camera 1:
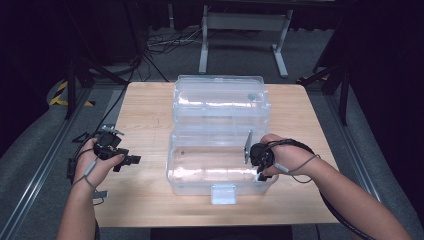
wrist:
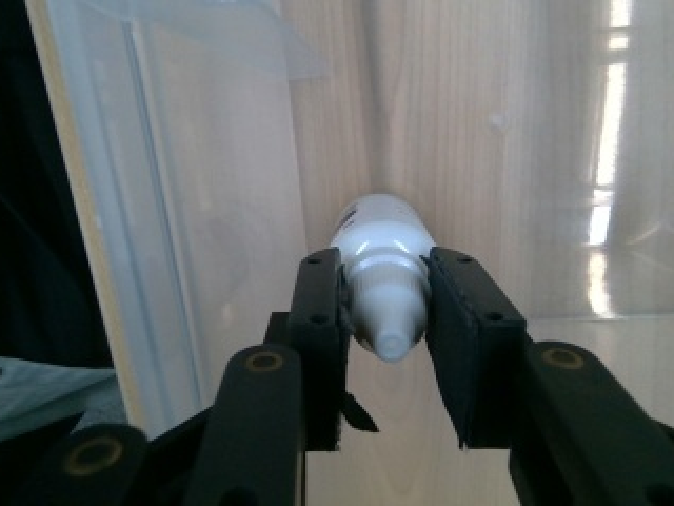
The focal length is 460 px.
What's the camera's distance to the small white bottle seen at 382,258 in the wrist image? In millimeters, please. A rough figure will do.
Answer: 104 millimetres
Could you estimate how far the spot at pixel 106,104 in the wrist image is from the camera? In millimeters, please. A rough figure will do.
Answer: 164 millimetres
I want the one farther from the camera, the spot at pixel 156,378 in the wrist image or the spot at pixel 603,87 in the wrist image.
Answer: The spot at pixel 156,378 in the wrist image
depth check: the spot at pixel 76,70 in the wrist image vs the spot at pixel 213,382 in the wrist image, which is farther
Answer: The spot at pixel 213,382 in the wrist image
